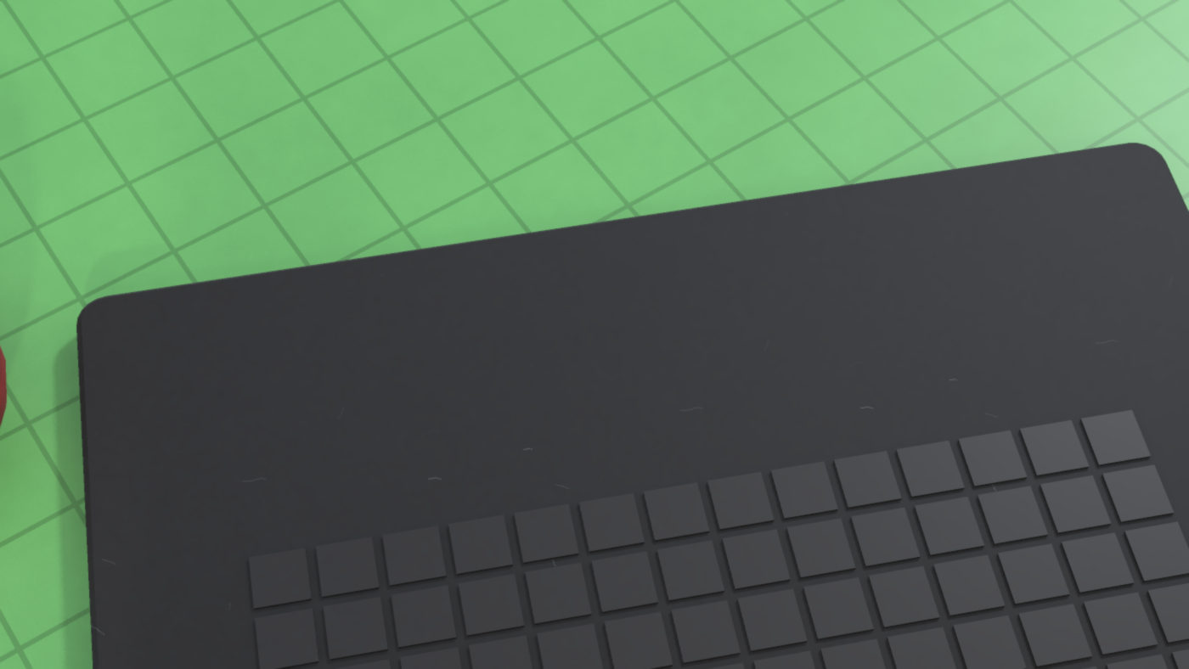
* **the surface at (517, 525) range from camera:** 0.528 m
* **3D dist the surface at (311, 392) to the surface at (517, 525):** 0.077 m
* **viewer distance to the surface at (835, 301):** 0.572 m
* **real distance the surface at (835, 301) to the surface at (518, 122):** 0.129 m
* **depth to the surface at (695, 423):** 0.548 m
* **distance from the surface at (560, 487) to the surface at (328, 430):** 0.071 m
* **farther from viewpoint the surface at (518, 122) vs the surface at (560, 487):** The surface at (518, 122)
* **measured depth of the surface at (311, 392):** 0.552 m
